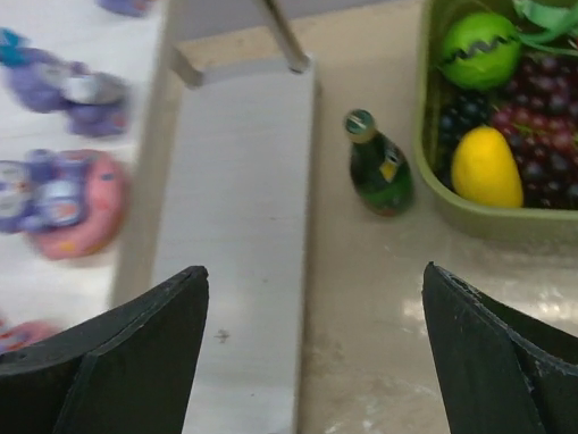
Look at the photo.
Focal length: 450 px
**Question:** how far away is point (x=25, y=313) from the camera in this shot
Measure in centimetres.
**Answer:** 24.9

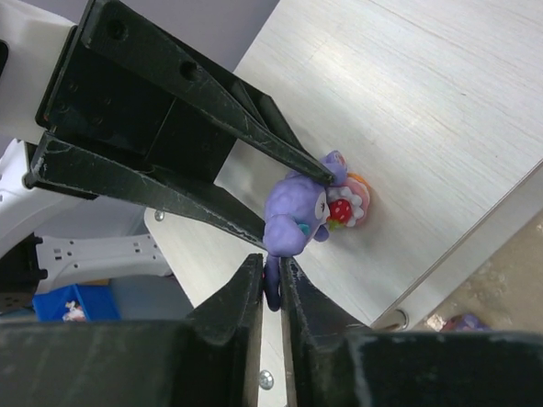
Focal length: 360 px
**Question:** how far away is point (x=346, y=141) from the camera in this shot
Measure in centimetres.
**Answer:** 21.5

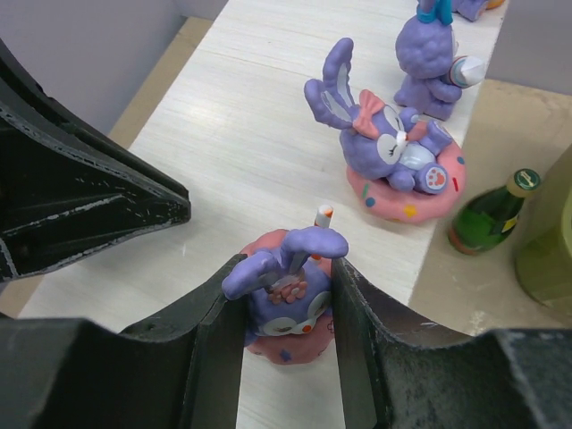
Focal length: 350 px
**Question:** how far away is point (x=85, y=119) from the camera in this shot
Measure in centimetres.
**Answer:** 66.3

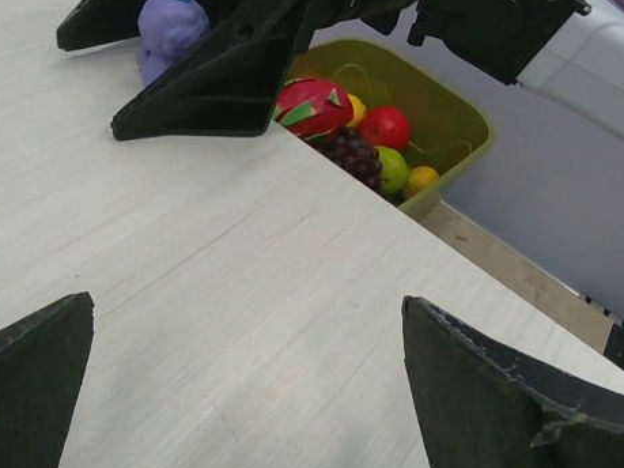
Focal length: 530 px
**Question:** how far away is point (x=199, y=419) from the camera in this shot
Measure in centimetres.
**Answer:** 17.7

